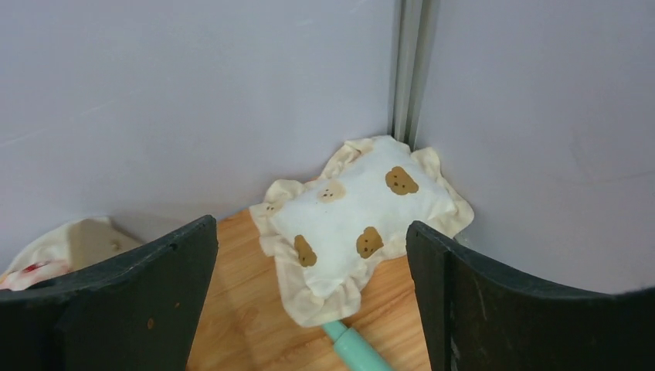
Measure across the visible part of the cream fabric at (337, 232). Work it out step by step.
True size ~ 23.5 cm
Edges: (277, 271), (439, 168)
Size in pixels = sqrt((439 - 277)**2 + (271 - 168)**2) = 192 px
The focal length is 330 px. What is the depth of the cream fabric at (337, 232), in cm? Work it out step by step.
Distance from the camera = focal length * true size / size in pixels = 330 * 23.5 / 192 = 40.4 cm
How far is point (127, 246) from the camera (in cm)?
37.3
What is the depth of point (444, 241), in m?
0.109
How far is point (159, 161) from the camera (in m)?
0.335
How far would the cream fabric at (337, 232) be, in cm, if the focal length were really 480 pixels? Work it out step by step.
Distance from the camera = focal length * true size / size in pixels = 480 * 23.5 / 192 = 58.8 cm
